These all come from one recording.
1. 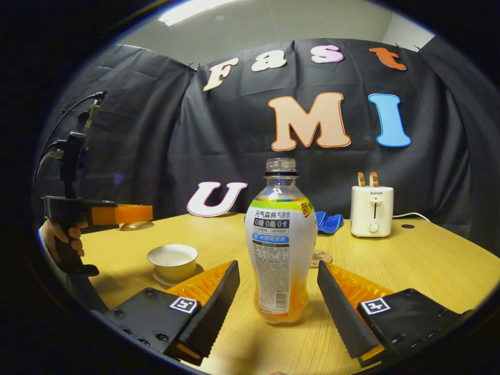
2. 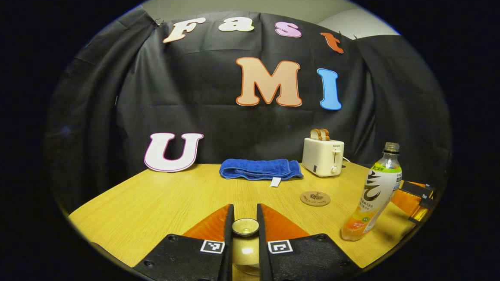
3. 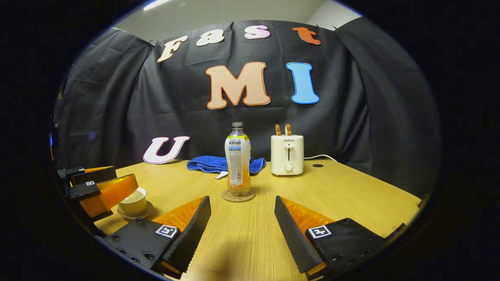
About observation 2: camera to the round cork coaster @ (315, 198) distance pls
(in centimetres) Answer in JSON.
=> {"answer_cm": 31.3}
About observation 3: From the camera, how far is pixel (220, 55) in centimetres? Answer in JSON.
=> {"answer_cm": 70.2}
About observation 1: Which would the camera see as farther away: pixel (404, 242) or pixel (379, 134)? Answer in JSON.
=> {"answer": "pixel (379, 134)"}
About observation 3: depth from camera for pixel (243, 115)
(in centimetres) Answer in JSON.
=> {"answer_cm": 73.4}
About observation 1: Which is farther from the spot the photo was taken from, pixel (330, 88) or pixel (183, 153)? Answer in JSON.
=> {"answer": "pixel (183, 153)"}
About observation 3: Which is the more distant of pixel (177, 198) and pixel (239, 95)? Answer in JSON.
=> {"answer": "pixel (239, 95)"}
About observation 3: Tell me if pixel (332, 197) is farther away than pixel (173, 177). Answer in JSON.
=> {"answer": false}
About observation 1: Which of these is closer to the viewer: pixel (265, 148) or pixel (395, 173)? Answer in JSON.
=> {"answer": "pixel (395, 173)"}
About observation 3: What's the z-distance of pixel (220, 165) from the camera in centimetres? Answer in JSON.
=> {"answer_cm": 56.1}
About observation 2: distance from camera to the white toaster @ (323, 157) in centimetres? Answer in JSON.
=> {"answer_cm": 45.9}
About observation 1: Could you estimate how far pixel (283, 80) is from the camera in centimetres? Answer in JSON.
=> {"answer_cm": 73.1}
